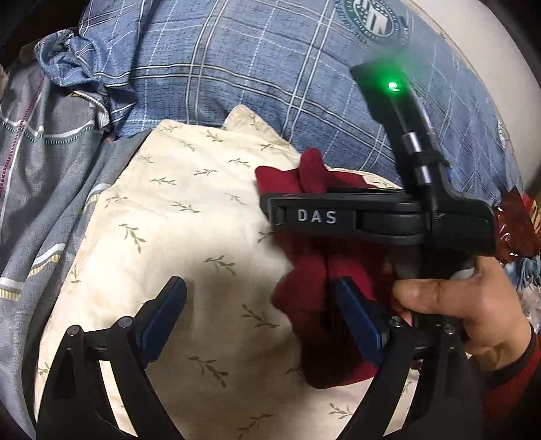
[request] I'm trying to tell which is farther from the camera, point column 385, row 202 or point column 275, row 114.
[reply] Point column 275, row 114 is the more distant one.
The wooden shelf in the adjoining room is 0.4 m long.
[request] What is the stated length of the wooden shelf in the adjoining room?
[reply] The wooden shelf is 0.4 m long.
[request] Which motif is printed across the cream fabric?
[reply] Leaves
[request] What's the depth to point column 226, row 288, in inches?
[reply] Looks like 5.2 inches.
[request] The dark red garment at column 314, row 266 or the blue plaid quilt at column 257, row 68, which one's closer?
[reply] That's the dark red garment.
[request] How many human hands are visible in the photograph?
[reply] One human hand is visible.
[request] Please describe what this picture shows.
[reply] A hand holds a black device over a dark red cloth on a cream printed fabric, with blue denim-like material behind it and grey material to the left.
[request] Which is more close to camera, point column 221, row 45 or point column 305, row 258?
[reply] It looks like point column 305, row 258 is nearer.
